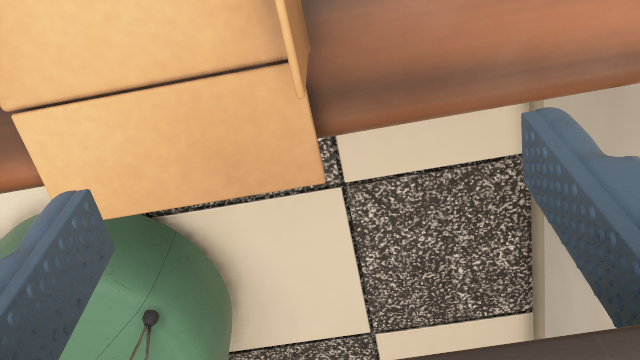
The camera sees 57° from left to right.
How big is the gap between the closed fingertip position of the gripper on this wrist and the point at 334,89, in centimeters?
11.5

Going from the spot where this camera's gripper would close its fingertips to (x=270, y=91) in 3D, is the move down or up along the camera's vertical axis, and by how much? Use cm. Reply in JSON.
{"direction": "up", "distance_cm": 3.9}

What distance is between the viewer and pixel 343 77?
0.842 ft

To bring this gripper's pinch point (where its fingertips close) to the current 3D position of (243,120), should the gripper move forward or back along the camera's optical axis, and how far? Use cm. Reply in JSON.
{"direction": "forward", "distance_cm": 10.4}

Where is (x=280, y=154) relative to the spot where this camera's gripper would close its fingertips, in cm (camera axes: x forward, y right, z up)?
(11.3, -1.4, 1.3)

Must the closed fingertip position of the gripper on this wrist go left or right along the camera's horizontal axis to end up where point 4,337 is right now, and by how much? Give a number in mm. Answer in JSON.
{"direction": "left", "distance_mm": 55}

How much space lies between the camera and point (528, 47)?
25.0 cm

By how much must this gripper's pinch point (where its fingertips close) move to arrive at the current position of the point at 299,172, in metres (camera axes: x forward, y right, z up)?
(0.117, -0.006, 0.005)

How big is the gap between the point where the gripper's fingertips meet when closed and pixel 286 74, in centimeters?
10.5

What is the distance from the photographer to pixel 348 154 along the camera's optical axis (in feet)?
3.655

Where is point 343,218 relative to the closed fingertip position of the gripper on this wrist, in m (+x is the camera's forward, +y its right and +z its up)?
(1.033, 0.051, -0.077)

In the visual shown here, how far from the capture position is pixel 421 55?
9.90 inches

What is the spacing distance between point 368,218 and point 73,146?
0.950 m

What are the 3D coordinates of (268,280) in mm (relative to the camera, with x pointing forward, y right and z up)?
(1266, -111, -217)

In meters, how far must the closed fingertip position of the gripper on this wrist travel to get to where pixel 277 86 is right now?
0.106

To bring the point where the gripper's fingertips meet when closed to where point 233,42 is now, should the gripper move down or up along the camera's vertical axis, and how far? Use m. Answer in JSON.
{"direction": "up", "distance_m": 0.058}

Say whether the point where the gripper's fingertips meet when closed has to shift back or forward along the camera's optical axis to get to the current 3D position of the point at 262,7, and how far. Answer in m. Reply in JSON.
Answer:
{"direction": "forward", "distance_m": 0.083}

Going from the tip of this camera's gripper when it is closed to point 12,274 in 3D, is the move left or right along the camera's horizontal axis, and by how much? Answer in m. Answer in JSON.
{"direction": "left", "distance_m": 0.060}

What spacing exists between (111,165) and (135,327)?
84.8 centimetres

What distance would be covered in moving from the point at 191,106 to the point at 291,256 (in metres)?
0.999
